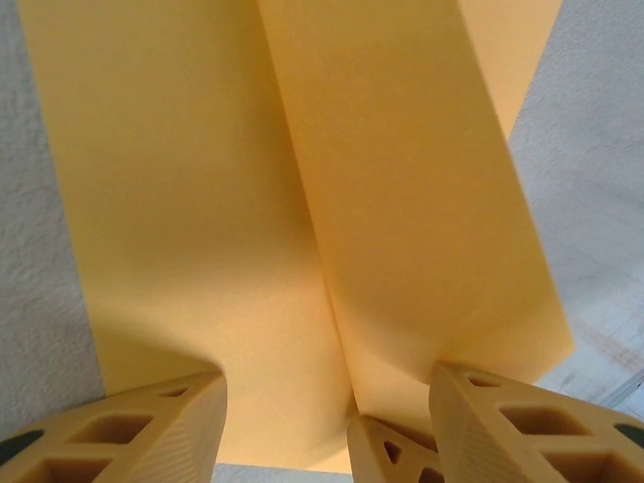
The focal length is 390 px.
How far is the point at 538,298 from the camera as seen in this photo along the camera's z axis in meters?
0.08

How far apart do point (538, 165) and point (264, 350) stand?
0.10 meters

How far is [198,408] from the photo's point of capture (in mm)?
79

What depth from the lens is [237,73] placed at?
6.1 centimetres

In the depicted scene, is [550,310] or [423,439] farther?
[423,439]

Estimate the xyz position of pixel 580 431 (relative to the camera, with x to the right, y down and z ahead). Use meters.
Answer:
(0.042, 0.031, 0.062)

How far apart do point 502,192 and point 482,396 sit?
39mm

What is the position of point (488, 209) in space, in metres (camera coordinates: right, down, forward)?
(0.034, -0.006, 0.078)

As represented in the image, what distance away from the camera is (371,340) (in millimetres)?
95

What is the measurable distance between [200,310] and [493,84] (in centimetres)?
8.5

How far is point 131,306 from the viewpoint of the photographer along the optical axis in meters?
0.07

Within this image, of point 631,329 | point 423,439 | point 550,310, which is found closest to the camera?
point 550,310

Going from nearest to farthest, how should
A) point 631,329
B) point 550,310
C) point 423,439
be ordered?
point 550,310 < point 423,439 < point 631,329

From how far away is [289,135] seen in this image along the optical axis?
0.231 feet

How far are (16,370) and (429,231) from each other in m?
0.08

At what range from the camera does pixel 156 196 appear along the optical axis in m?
0.06

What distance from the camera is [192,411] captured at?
0.247 ft

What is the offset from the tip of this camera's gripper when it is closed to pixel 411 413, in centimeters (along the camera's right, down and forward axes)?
(2.6, 1.5, 1.7)

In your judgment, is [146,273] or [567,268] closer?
[146,273]

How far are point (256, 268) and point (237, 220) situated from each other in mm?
12

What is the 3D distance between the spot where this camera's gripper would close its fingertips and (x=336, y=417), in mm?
35

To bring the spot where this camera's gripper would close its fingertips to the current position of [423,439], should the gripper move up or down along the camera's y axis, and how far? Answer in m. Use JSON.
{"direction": "down", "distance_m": 0.027}

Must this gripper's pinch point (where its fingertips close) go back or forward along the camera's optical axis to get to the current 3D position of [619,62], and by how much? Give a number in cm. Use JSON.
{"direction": "forward", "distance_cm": 2.4}

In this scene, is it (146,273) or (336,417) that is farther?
(336,417)

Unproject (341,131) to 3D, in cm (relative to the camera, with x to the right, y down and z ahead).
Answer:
(0.4, -1.9, 7.0)

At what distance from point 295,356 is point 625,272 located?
24.0 cm

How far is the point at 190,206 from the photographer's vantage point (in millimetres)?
67
